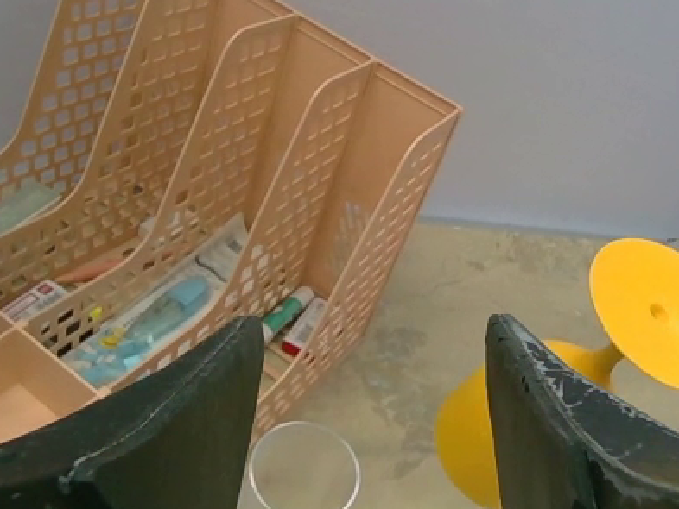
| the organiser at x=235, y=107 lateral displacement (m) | left by 0.132 |
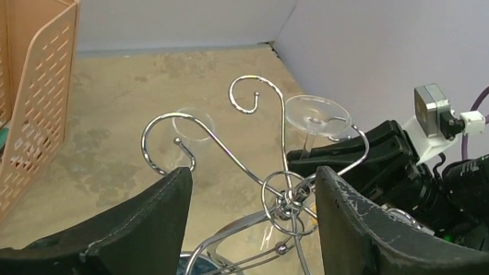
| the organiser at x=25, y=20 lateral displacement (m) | left by 0.284 |
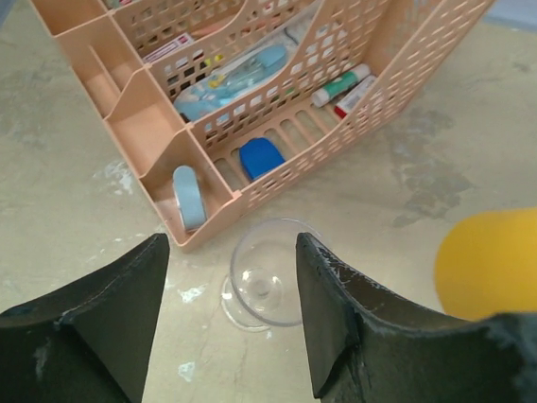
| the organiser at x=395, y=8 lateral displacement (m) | right by 0.159 |
